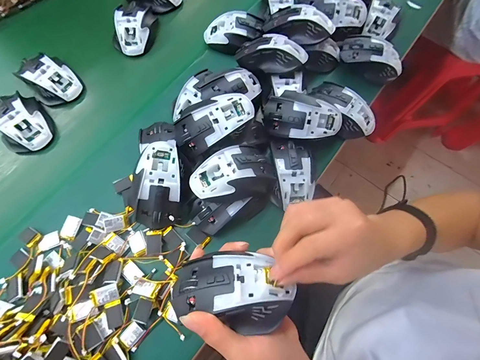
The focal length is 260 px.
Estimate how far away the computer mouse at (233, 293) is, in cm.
24.3
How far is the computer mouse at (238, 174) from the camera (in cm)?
35.4
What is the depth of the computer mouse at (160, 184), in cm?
35.9
